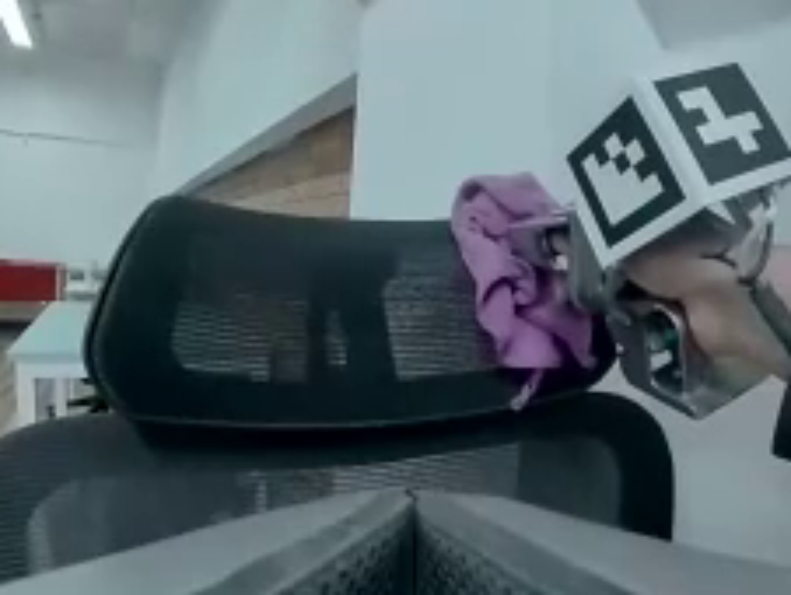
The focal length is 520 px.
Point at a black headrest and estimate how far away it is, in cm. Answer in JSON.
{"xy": [271, 323], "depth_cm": 35.0}
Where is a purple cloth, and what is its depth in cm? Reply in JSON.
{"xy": [526, 309], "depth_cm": 37.4}
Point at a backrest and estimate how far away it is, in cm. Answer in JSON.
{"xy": [68, 491], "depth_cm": 28.6}
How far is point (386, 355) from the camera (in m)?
0.379
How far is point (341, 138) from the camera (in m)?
1.379
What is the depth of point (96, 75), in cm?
434.8
